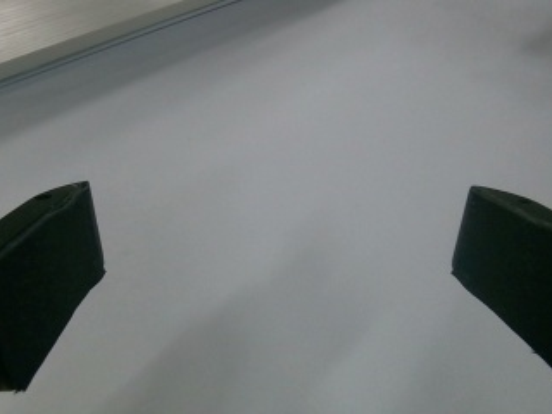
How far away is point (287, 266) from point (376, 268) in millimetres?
41

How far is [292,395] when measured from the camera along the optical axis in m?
0.136

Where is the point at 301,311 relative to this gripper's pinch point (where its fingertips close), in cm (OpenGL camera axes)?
(0.8, -4.1, -4.4)

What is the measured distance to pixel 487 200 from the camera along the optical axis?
8.7cm

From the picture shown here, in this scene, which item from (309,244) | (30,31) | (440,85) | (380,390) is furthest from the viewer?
(440,85)

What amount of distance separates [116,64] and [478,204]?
227 mm

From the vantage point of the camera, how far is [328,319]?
0.156 metres

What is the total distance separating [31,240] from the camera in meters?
0.066

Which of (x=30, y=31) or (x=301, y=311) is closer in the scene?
(x=301, y=311)

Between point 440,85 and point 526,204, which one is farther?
point 440,85

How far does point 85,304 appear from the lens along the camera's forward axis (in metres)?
0.144

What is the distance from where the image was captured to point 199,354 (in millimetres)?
140

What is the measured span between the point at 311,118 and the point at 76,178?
0.136 metres

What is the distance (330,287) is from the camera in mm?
165

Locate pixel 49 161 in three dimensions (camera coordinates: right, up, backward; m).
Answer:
(-0.115, 0.023, -0.182)

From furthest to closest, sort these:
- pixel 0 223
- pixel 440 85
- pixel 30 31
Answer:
pixel 440 85, pixel 30 31, pixel 0 223

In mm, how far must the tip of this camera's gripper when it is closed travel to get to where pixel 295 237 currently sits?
67

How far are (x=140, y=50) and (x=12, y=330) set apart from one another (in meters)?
0.228

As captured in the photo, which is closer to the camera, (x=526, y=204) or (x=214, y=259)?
(x=526, y=204)

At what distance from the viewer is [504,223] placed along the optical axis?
83 millimetres

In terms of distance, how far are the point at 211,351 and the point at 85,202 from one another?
83 millimetres

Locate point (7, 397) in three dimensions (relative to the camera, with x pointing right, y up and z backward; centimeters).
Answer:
(-9.1, -6.5, -12.1)

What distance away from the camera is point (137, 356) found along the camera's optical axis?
0.446ft

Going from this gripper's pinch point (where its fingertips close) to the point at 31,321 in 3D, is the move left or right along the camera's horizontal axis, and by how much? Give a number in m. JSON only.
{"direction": "left", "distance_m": 0.048}

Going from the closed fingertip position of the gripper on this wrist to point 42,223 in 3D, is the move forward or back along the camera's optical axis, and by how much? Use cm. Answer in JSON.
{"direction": "back", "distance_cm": 4.3}

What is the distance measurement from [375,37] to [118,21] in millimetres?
189

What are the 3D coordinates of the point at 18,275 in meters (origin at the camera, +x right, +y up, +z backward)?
(-0.046, -0.012, -0.063)
